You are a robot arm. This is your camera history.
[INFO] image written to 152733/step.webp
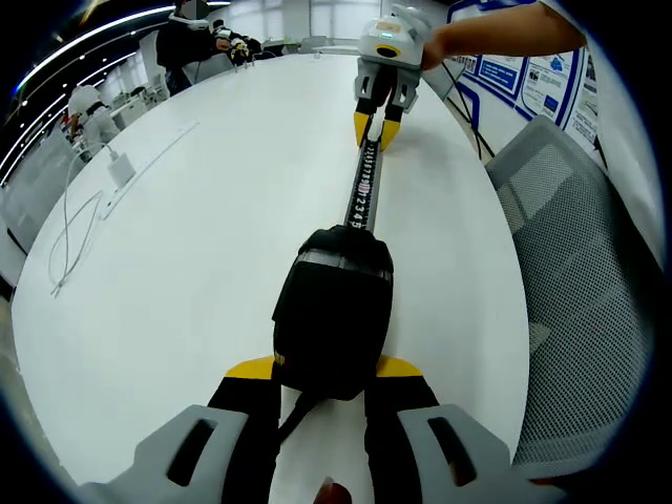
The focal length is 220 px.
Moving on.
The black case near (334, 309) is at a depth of 74 mm.
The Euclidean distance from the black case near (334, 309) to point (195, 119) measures 577 mm.
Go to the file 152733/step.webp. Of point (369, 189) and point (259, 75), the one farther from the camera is point (259, 75).
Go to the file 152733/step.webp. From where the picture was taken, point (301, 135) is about 304 mm away.
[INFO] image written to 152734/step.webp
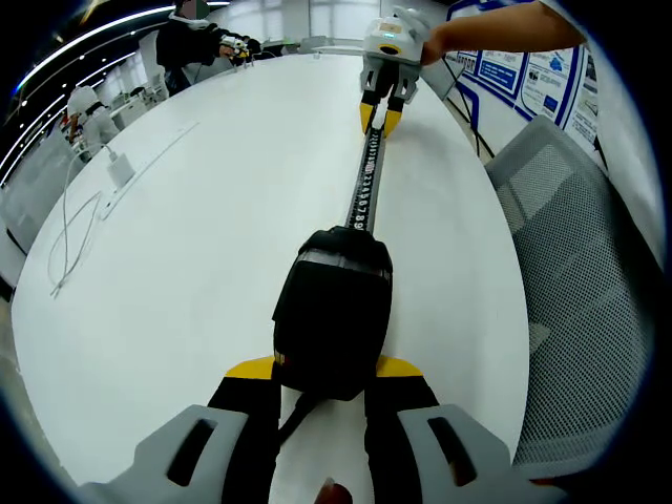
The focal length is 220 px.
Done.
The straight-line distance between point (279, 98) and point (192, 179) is 333 mm.
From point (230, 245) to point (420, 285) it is 171 mm.
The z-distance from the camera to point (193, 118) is 401 mm.
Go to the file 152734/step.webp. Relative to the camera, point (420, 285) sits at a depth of 173 mm.
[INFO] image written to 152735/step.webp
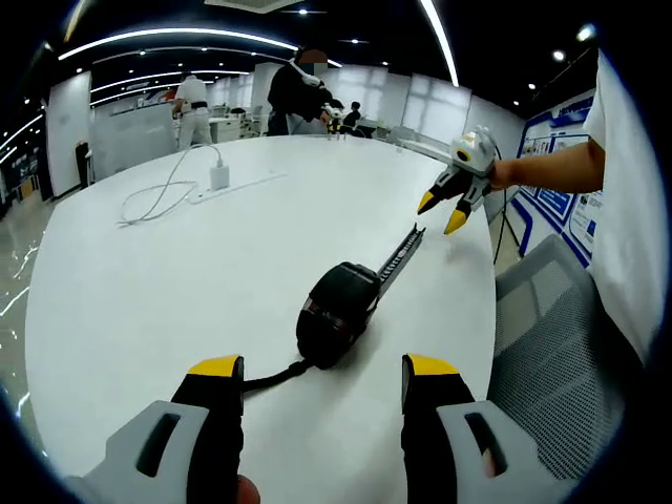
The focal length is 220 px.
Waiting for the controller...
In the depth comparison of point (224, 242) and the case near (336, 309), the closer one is the case near (336, 309).
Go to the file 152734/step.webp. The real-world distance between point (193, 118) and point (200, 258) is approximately 465 mm.
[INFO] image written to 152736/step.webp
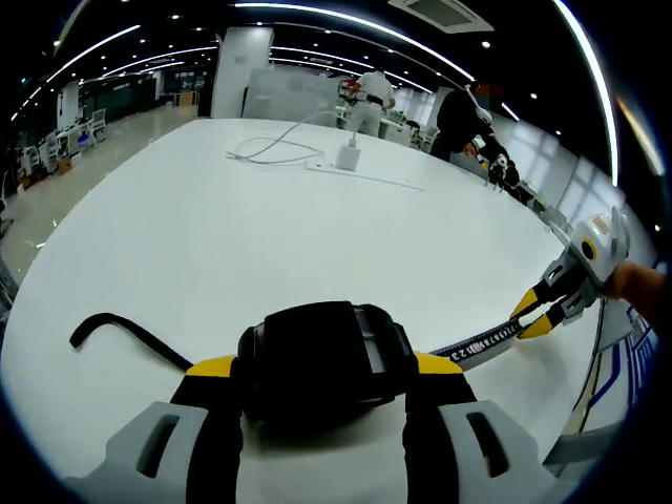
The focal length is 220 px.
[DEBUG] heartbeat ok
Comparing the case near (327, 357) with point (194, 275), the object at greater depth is point (194, 275).
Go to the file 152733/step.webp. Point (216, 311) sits 156 mm from the camera.
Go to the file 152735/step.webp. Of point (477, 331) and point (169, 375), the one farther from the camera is point (477, 331).
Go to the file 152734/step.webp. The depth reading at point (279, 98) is 429 mm.
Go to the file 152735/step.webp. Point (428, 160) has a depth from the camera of 1478 mm.
